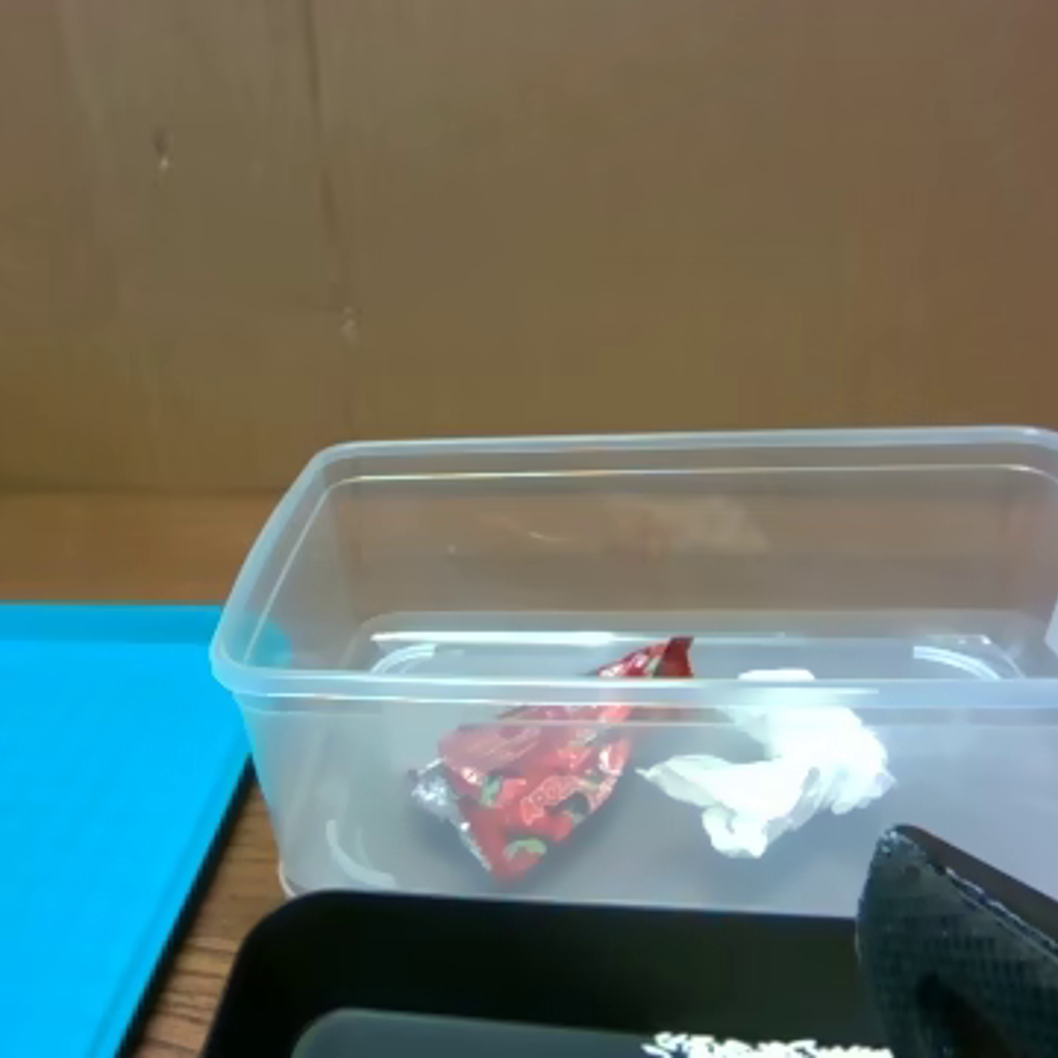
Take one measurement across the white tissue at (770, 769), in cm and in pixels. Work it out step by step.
Actual size ≈ 5.1 cm
Edge pixels: (698, 804), (863, 726)
Apparent size = √((863 − 698)² + (804 − 726)²) = 183 px
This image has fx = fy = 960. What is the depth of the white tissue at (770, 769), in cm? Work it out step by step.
Distance from the camera = focal length × actual size / apparent size = 960 × 5.1 / 183 = 26.8 cm
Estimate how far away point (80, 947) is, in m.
0.319
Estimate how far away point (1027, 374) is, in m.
0.552
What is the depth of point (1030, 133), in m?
0.499
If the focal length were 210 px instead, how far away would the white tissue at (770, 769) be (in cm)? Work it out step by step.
Distance from the camera = focal length × actual size / apparent size = 210 × 5.1 / 183 = 5.9 cm
